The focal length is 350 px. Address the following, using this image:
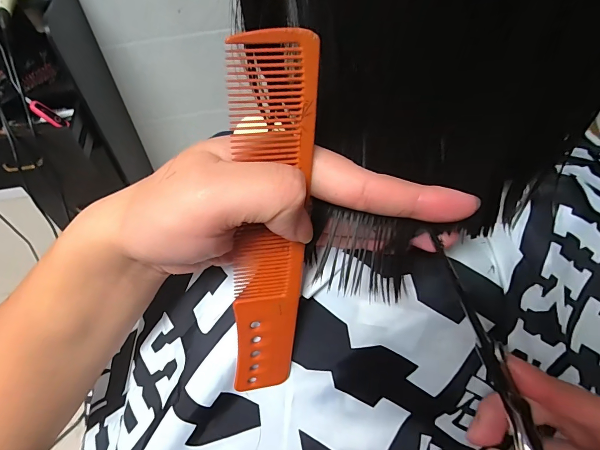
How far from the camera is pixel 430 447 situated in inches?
9.04

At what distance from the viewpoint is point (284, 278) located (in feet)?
0.558

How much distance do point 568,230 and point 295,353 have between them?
163 millimetres

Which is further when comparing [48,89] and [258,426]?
[48,89]

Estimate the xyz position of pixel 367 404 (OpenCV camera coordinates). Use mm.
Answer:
(40, 109, 218)

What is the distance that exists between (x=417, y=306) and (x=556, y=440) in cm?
9.2

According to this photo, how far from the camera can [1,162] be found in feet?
2.685

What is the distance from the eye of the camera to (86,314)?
173 millimetres

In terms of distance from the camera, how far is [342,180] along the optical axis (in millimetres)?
145

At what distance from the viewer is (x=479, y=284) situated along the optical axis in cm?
19.7

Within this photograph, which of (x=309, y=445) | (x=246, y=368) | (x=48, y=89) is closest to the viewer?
(x=246, y=368)

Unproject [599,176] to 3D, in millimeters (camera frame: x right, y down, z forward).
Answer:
(178, -29, 231)

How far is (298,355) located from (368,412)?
0.193 ft

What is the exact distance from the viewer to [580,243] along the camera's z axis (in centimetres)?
21.1

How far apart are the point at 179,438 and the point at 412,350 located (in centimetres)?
14.4

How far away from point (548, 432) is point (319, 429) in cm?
11.7

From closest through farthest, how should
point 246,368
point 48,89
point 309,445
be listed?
1. point 246,368
2. point 309,445
3. point 48,89

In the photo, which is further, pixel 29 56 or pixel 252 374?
pixel 29 56

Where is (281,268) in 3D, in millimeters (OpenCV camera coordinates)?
(-10, 21, 167)

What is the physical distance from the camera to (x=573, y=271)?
0.699 ft

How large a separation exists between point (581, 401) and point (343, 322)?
0.104m

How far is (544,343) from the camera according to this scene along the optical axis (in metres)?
0.210

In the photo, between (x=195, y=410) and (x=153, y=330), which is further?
(x=153, y=330)
